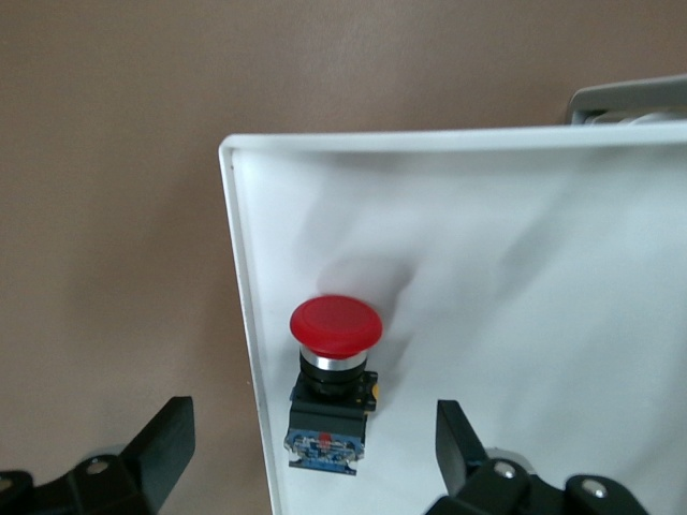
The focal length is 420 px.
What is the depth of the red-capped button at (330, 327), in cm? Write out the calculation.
Real size ≈ 3.8 cm
Edge pixels: (290, 327), (381, 327)
Size in the image = 381 - 290 = 91 px
Depth = focal length · real size / size in the image = 420 · 3.8 / 91 = 17.5 cm
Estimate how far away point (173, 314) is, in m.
0.37
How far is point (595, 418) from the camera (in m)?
0.21
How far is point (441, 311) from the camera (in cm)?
19.1
